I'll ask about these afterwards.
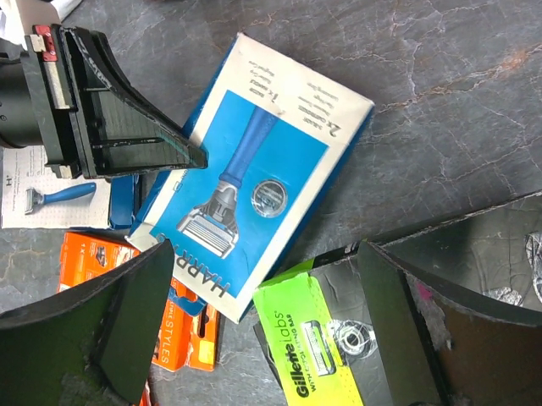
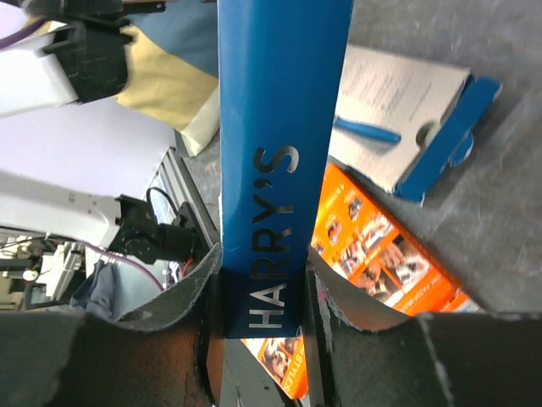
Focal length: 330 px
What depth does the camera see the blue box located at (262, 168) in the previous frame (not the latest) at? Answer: I'd estimate 24.5 cm.
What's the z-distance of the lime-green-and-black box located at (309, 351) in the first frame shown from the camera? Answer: I'd estimate 21.4 cm.
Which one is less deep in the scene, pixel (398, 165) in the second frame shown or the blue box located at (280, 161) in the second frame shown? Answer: Going with the blue box located at (280, 161) in the second frame shown.
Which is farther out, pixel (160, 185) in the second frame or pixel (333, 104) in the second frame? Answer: The farther one is pixel (160, 185) in the second frame.
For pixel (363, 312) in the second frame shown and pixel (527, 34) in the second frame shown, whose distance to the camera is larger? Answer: That's pixel (527, 34) in the second frame shown.
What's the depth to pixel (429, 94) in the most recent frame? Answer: Roughly 28.3 cm.
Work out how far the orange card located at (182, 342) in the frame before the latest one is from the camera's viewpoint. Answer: I'd say 29.6 cm.
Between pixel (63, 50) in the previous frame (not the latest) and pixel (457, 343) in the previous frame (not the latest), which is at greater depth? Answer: Looks like pixel (63, 50) in the previous frame (not the latest).
